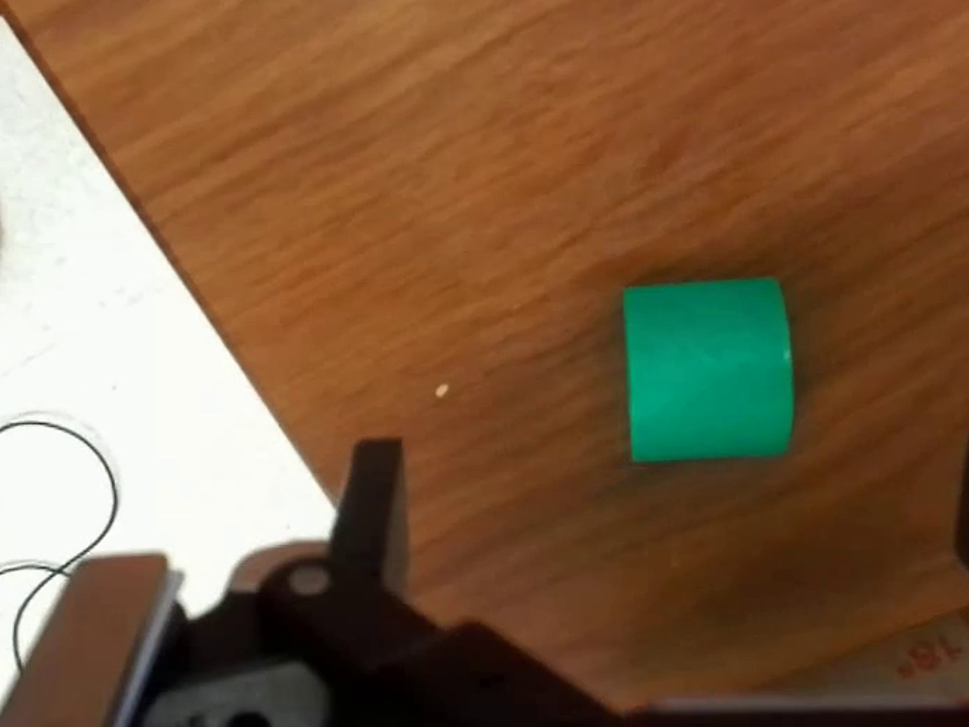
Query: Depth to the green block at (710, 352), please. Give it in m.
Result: Around 0.181 m.
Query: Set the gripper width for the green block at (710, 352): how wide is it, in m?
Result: Around 0.029 m.
